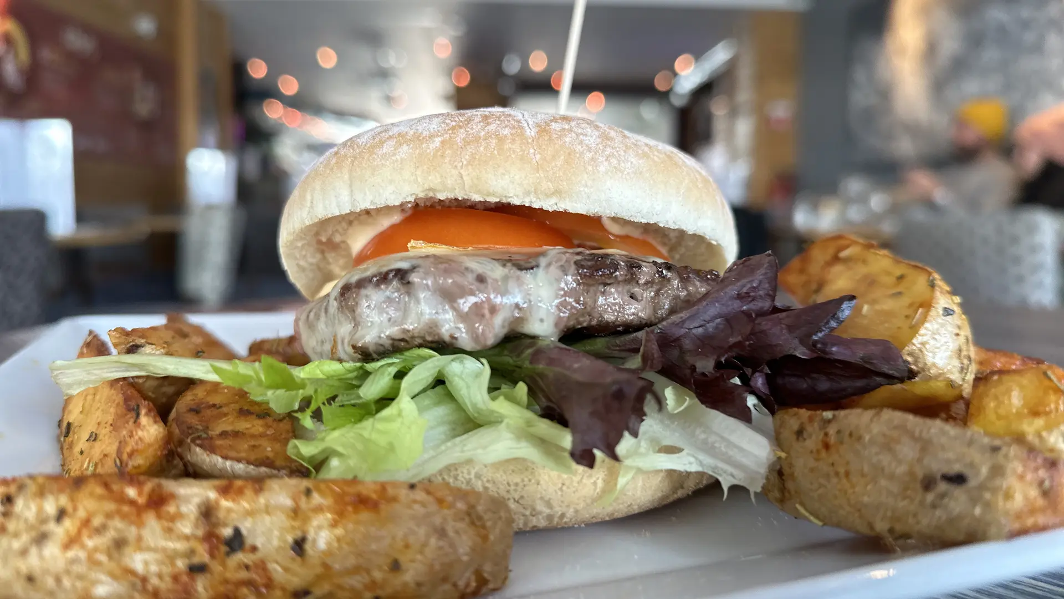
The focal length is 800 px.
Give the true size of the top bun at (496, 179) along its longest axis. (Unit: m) roughly 0.107 m
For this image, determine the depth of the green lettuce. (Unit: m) roughly 0.176 m
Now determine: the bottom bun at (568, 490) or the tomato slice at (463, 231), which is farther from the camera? the tomato slice
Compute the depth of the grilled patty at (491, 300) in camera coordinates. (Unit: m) roughly 0.180 m
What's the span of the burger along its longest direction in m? roughly 0.188 m
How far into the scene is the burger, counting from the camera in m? roughly 0.184 m
